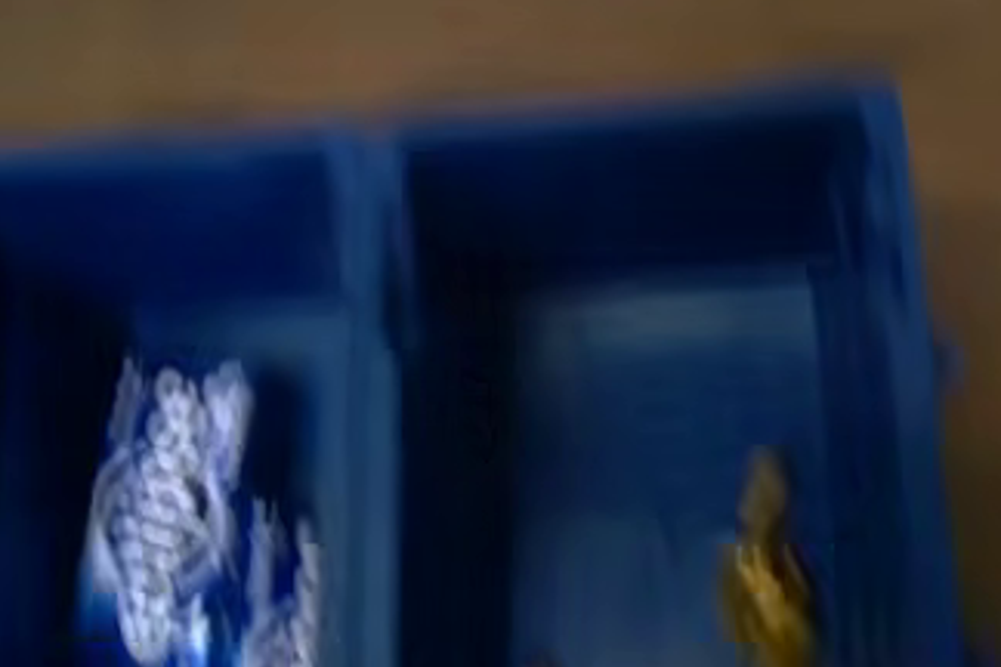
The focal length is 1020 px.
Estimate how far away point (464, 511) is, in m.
0.21
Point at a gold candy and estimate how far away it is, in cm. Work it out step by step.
Pixel: (764, 582)
Edges: (720, 598), (804, 580)
Apparent span = √((804 - 720)² + (598 - 580)²) = 86 px
Physical span ≈ 2.0 cm
Depth = focal length · physical span / apparent span = 1020 · 2.0 / 86 = 23.7 cm
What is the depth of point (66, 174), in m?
0.20
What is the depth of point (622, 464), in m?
0.25
